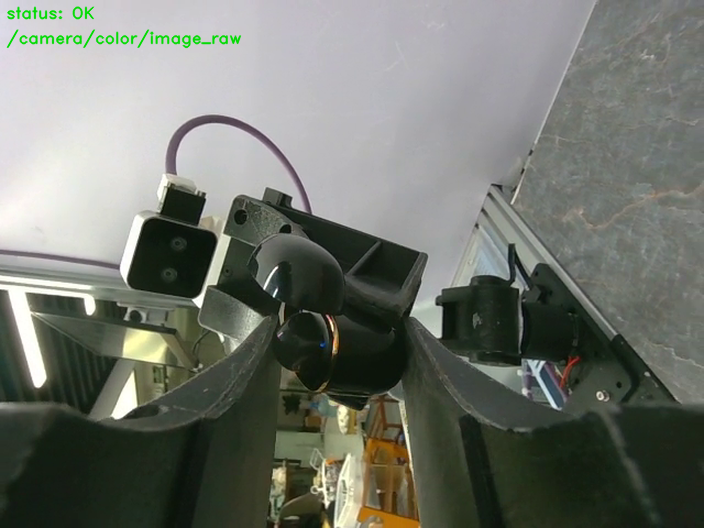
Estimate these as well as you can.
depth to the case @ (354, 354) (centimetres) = 12
